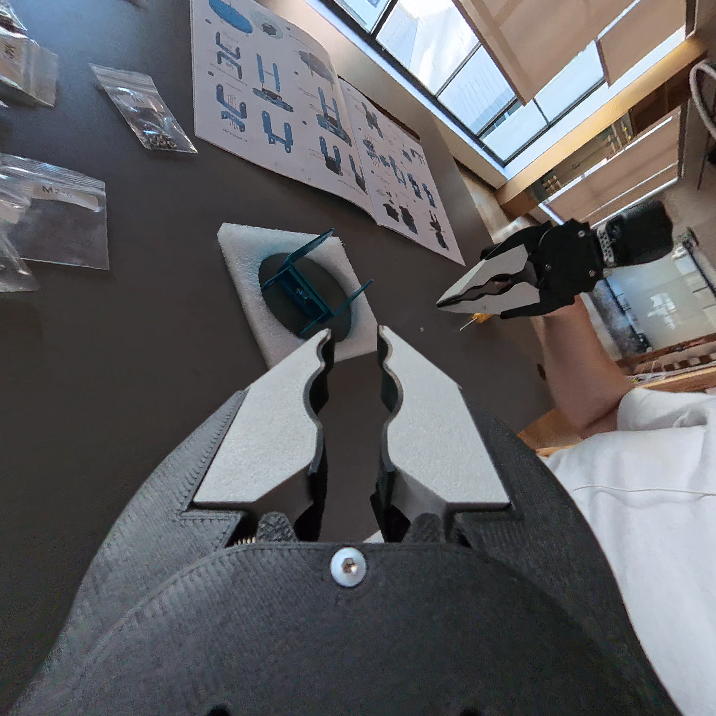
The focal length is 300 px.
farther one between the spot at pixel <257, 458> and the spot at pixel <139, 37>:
The spot at pixel <139, 37>.
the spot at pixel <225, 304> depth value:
0.205 meters.
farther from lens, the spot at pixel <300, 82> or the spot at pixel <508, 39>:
The spot at pixel <508, 39>.
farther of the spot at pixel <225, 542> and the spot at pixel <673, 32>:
The spot at pixel <673, 32>.
